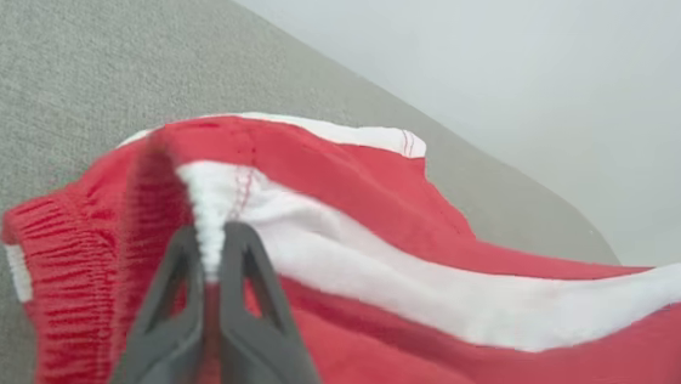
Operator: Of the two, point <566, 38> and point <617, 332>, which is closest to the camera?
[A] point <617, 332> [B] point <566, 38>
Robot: A
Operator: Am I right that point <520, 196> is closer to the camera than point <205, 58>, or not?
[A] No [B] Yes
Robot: A
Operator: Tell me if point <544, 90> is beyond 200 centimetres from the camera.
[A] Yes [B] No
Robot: B
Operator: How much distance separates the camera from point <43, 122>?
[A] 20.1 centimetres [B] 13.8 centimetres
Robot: A
